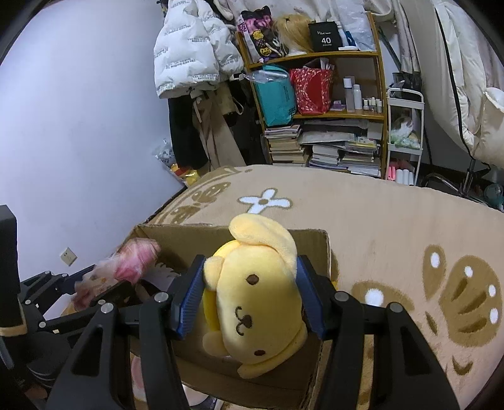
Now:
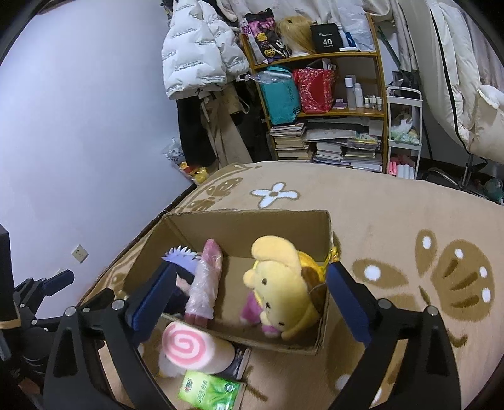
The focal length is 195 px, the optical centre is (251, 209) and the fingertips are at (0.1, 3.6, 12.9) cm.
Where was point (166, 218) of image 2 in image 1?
[138, 229]
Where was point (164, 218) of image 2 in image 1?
[136, 229]
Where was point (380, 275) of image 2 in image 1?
[383, 300]
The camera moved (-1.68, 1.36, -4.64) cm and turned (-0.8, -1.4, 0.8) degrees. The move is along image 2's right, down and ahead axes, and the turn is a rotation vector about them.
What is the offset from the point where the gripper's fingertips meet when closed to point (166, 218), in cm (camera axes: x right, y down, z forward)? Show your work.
Match in image 1: (138, 229)
Lens distortion: too large to triangulate
Estimated depth ~ 29.0 cm
Right of the camera ~ -13.5 cm
Down from the camera ~ 1.5 cm
Offset = (right, down, depth) - fingertips = (-13.5, 1.5, 29.0) - (0.1, 3.6, 12.9) = (-13.6, -2.1, 16.1) cm
Between the fingers? no
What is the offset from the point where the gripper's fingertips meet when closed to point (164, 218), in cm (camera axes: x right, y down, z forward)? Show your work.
Match in image 1: (136, 229)
Lens distortion: too large to triangulate
Estimated depth ~ 28.8 cm
Right of the camera ~ -13.8 cm
Down from the camera ~ 1.4 cm
Offset = (right, down, depth) - fingertips = (-13.8, 1.4, 28.8) - (0.1, 3.6, 12.9) = (-13.9, -2.2, 15.9) cm
Between the fingers? no
